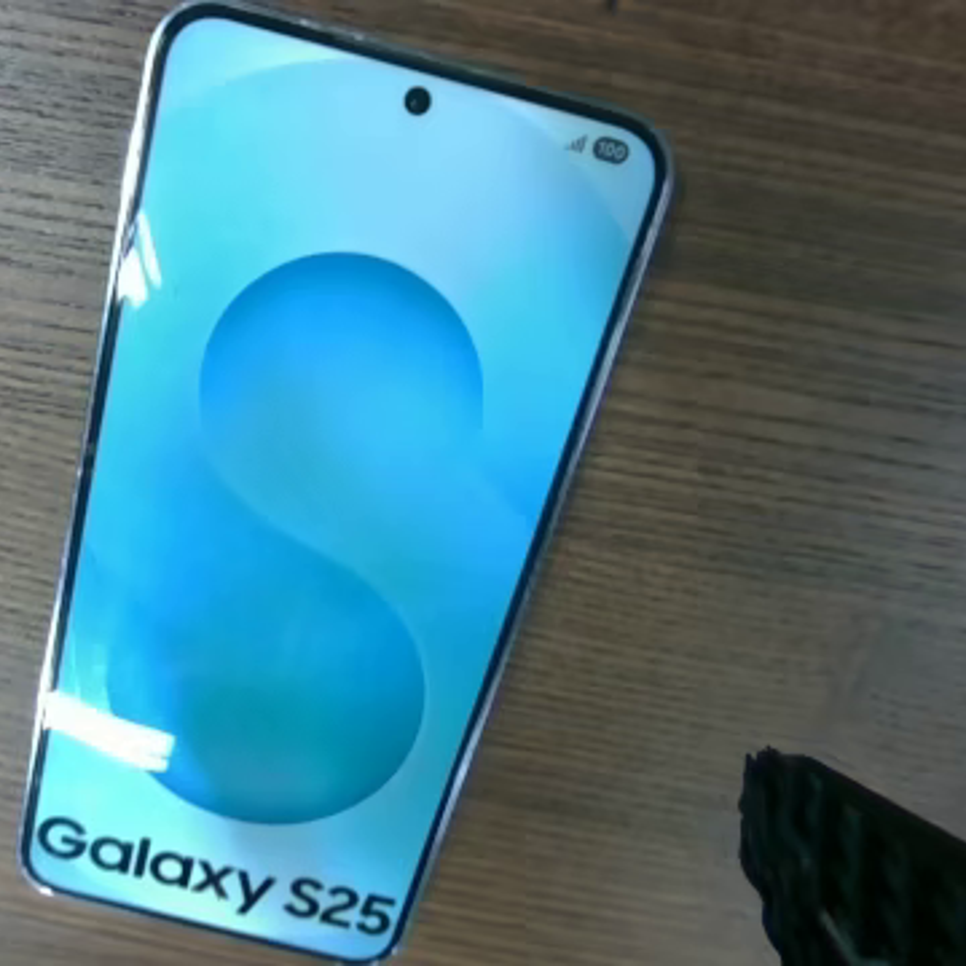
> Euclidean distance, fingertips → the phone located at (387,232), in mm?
Roughly 73 mm.
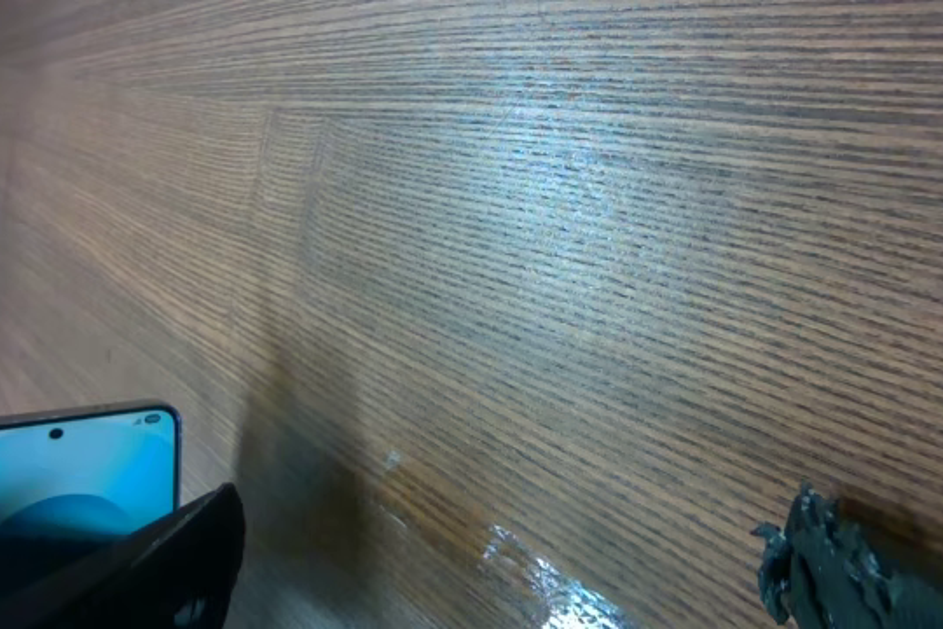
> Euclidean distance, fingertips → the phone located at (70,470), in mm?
Roughly 129 mm.
